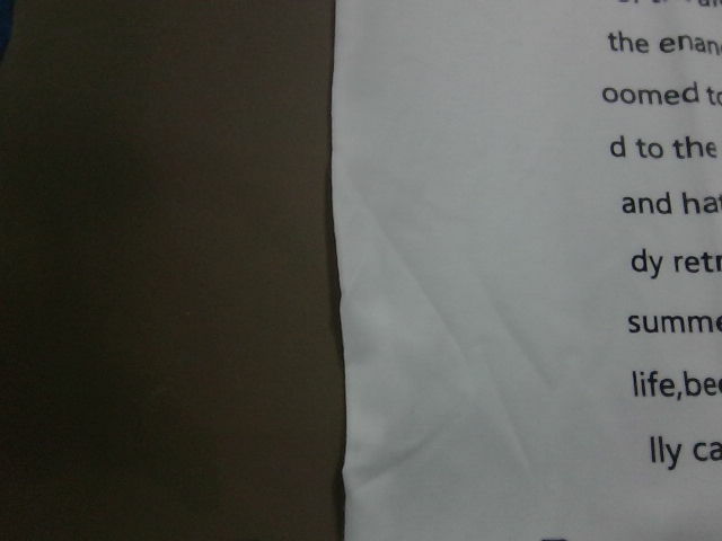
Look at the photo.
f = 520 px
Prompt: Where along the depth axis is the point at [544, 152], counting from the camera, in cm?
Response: Around 19.8 cm.

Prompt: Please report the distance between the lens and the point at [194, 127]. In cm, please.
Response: Around 18.6 cm.

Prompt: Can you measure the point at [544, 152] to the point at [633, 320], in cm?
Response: Around 7.0 cm.

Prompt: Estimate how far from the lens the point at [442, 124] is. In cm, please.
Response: Around 19.6 cm.

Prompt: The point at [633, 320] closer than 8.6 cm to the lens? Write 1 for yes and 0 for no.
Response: 0

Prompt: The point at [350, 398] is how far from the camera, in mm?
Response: Around 176 mm.

